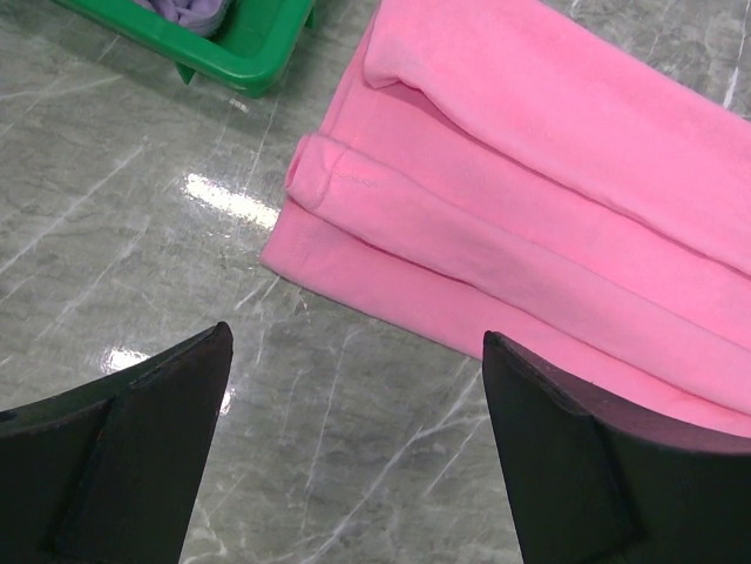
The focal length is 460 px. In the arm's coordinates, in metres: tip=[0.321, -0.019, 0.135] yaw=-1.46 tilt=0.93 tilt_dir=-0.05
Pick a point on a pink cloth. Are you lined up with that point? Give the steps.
Pink cloth: pixel (496, 179)
Spot straight below the gripper: (321, 321)
Gap right in the image ≈ 0.108 m
Gap up in the image ≈ 0.090 m
Image right, in the arm's axes = (cos(yaw), sin(yaw)) = (cos(-1.46), sin(-1.46)) = (0.111, -0.994)
Image up, in the arm's axes = (-sin(yaw), cos(yaw)) = (0.994, 0.111)
Move = gap right × image right + gap up × image up = 0.108 × (0.111, -0.994) + 0.090 × (0.994, 0.111) = (0.101, -0.097) m
New position = tip + move = (0.321, -0.019) + (0.101, -0.097) = (0.422, -0.116) m
Distance to move = √(0.101² + (-0.097)²) = 0.140 m
Lined up (within 0.02 m)? 0.140 ≥ 0.02, so no
